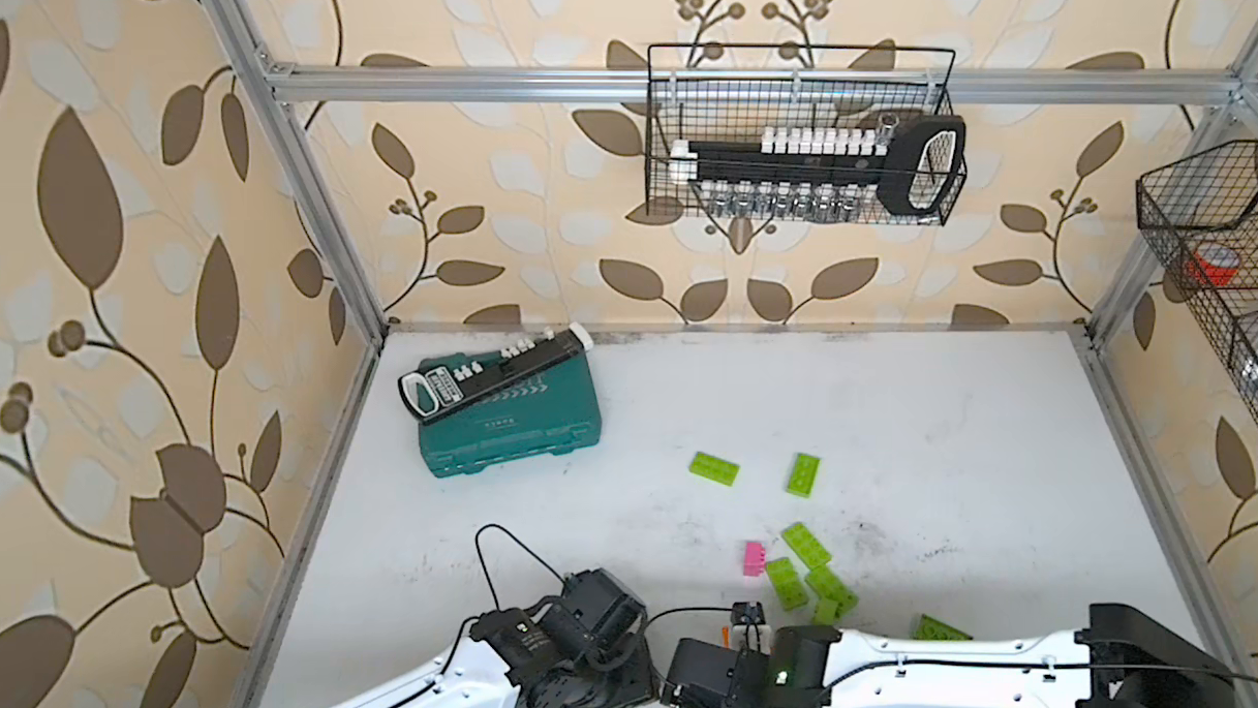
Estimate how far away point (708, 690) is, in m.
0.62
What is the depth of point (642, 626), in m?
0.69
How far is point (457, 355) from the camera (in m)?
1.12
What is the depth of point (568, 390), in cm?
110.1
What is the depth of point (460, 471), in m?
1.04
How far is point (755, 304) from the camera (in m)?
1.23
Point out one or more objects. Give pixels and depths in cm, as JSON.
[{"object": "black bit holder on case", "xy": [424, 390], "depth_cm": 107.1}, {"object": "green lego brick", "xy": [800, 539], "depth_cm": 99.3}, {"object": "green tool case", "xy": [530, 396], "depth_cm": 107.9}, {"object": "green lego brick", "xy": [802, 479], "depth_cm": 104.7}, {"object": "green lego brick", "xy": [724, 471], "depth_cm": 105.6}]
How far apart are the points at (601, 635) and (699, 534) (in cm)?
34.0
